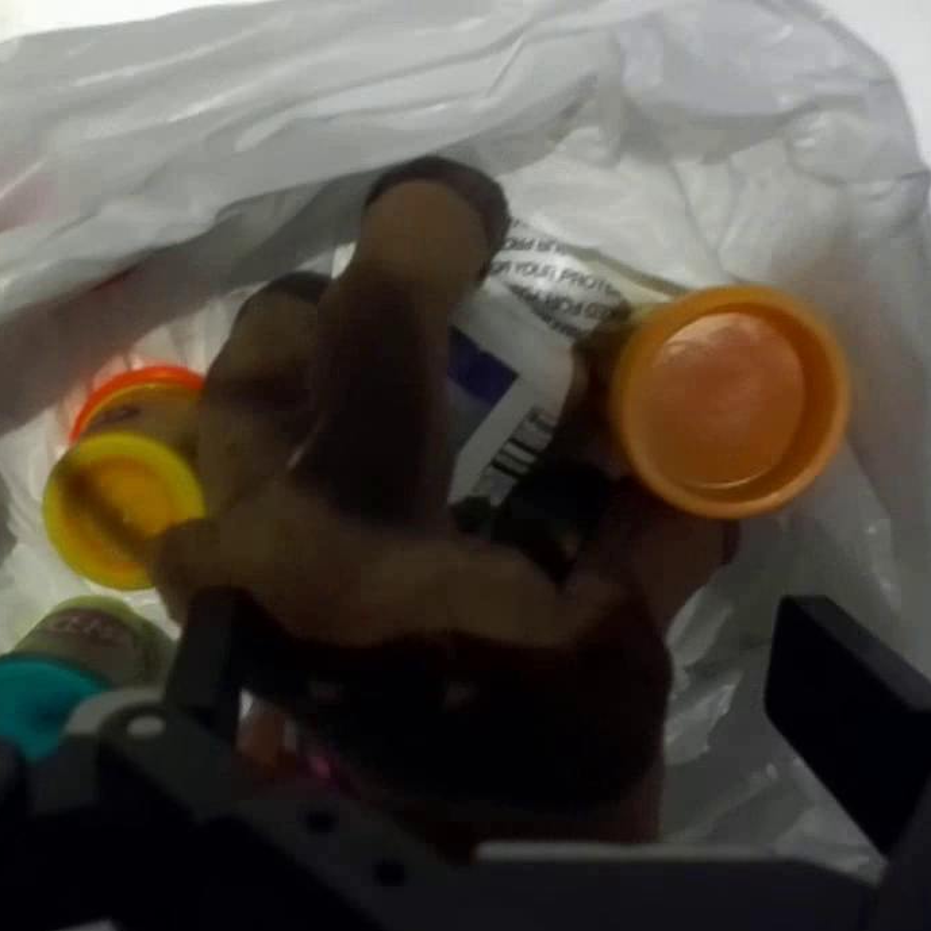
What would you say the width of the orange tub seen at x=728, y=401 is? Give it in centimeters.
Something like 5.1 cm.

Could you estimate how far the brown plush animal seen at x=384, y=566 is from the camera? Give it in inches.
It's 6.2 in away.

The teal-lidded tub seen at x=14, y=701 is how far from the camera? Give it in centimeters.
Maybe 24.0 cm.

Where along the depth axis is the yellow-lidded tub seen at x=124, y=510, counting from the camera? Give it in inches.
8.8 in.

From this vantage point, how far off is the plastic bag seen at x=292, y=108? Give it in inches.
About 7.7 in.

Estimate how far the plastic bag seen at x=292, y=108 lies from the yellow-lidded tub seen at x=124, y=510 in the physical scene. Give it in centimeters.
Estimated: 9.3 cm.

